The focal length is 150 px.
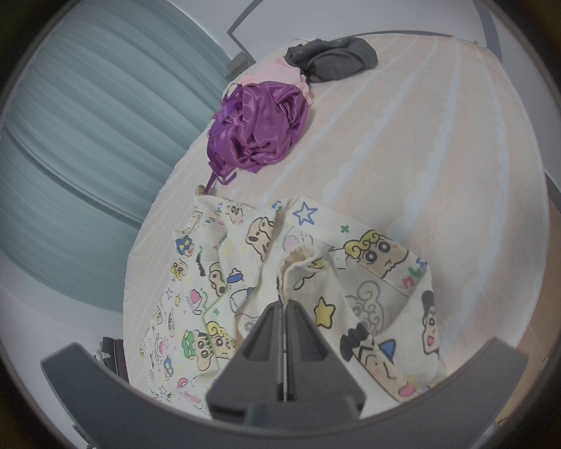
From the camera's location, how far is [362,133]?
15.9 cm

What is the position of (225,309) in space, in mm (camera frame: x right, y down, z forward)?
(-58, 90, 143)

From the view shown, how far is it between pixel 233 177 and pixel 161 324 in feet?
1.184

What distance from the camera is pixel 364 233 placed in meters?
0.116

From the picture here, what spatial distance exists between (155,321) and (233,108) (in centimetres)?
51.0

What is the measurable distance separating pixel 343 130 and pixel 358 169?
7.9cm

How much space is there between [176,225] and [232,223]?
280 millimetres

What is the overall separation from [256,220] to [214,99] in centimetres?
158.0

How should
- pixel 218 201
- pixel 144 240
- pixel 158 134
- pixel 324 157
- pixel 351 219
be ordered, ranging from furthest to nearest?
pixel 158 134 → pixel 144 240 → pixel 218 201 → pixel 324 157 → pixel 351 219

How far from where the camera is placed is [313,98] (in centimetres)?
26.0

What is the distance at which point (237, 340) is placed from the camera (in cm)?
13.1

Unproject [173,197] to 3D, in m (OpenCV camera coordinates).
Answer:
(-0.431, -0.110, 0.534)

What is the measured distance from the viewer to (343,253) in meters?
0.118

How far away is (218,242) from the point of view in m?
0.195

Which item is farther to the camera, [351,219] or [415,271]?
[351,219]

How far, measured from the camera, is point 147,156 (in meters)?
0.952

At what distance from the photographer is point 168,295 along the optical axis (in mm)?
259

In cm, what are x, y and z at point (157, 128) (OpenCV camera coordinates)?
(-101.0, -79.3, 89.2)

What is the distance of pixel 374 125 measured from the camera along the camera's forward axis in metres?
0.152

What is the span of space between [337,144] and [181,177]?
26.87 inches

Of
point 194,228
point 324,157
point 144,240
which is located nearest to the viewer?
point 324,157

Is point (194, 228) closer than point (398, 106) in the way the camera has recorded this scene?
No

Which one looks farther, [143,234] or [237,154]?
[143,234]
